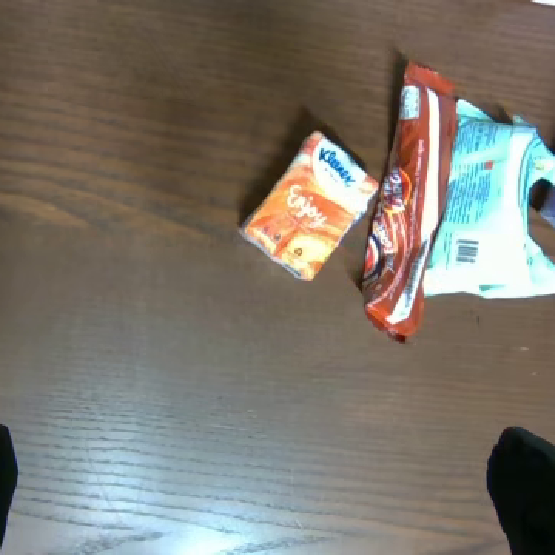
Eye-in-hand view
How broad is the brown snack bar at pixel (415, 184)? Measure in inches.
About 1.5 inches

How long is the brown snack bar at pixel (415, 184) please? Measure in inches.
About 6.4 inches

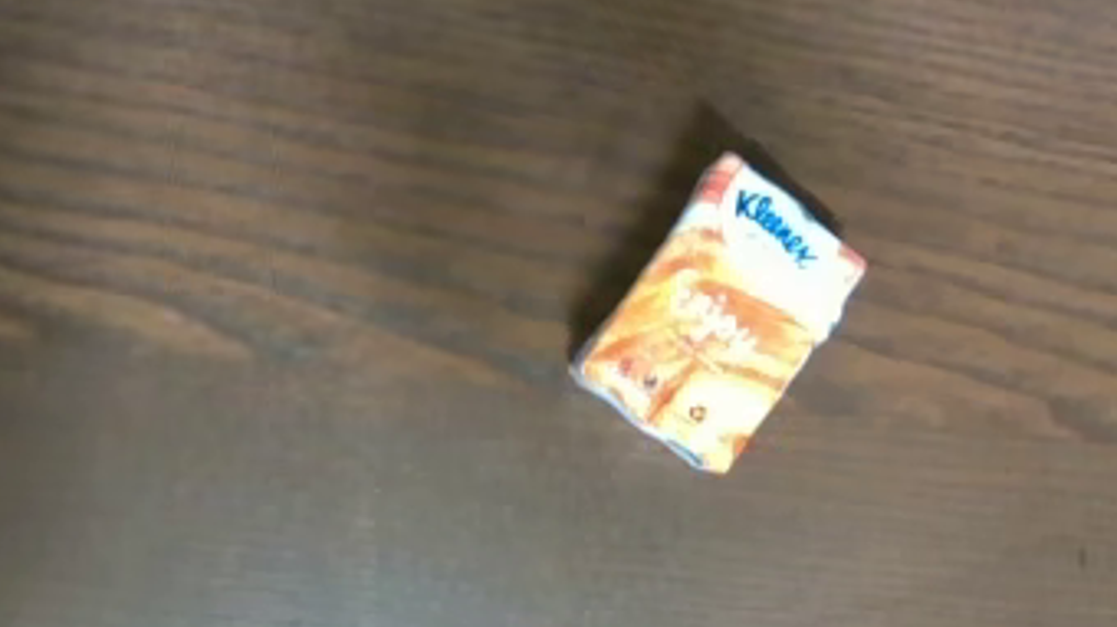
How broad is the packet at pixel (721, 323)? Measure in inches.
About 2.0 inches

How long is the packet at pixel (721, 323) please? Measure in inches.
About 3.0 inches

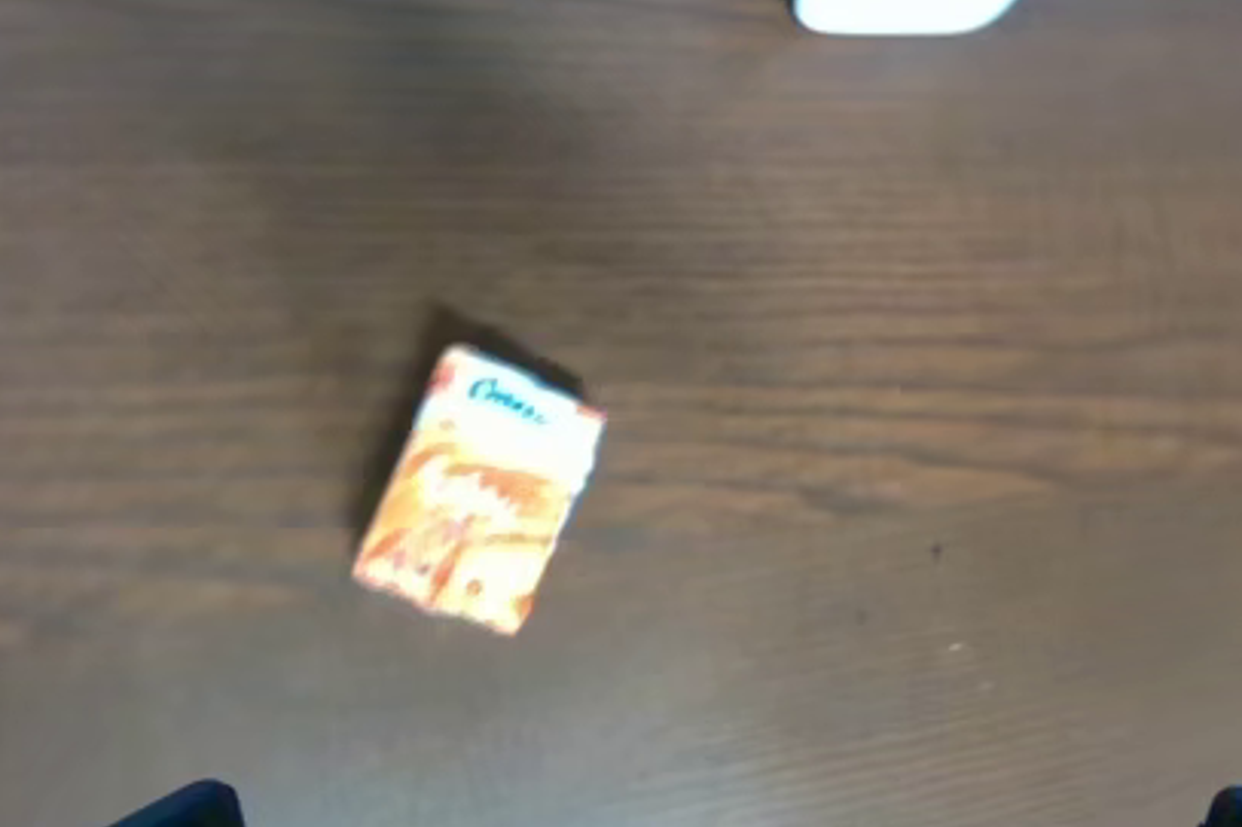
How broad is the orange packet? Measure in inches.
About 2.0 inches

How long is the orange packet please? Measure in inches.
About 3.0 inches

